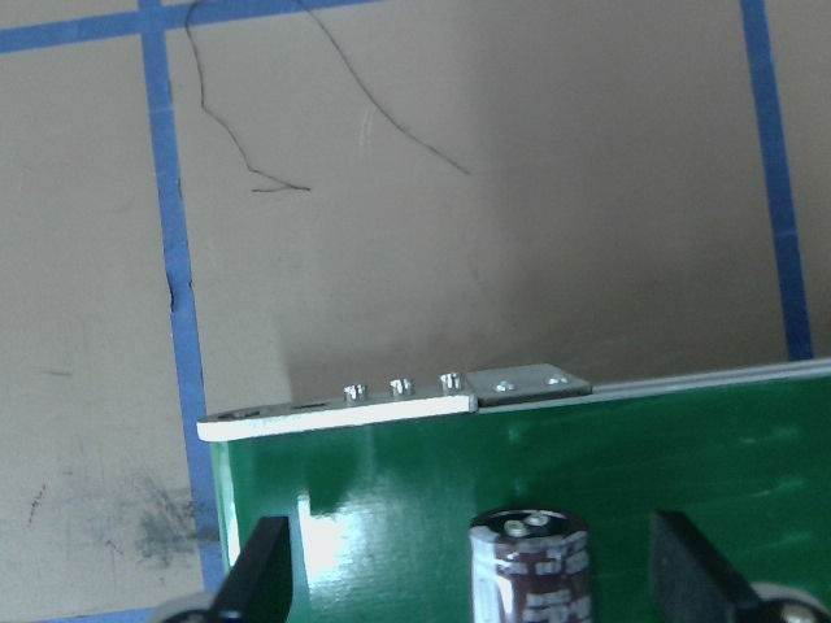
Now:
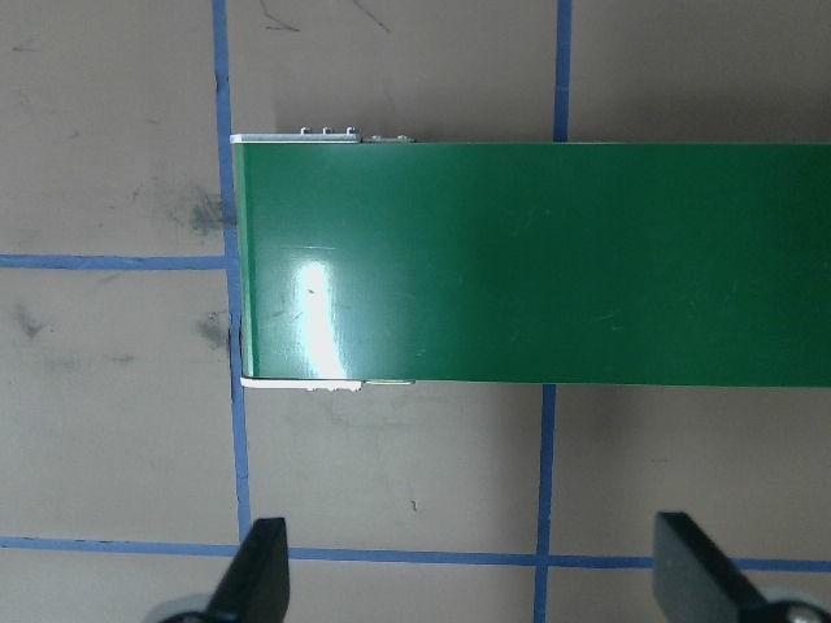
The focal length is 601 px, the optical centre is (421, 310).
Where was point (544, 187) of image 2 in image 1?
out of view
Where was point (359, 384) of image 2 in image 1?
out of view
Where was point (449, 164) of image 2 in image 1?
[673, 428]
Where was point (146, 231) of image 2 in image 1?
[56, 571]
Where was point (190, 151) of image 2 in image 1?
[130, 416]
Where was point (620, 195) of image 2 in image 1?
out of view
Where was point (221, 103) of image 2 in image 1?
[181, 326]
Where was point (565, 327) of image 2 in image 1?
out of view
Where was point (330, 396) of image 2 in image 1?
out of view
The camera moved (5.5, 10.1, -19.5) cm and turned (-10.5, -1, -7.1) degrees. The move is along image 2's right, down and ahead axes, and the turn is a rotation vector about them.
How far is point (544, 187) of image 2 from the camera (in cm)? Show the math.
Match in image 1: out of view, so can't triangulate
Estimated depth ≈ 37.0 cm
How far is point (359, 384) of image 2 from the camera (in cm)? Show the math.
Match in image 1: out of view, so can't triangulate
Estimated depth ≈ 39.5 cm
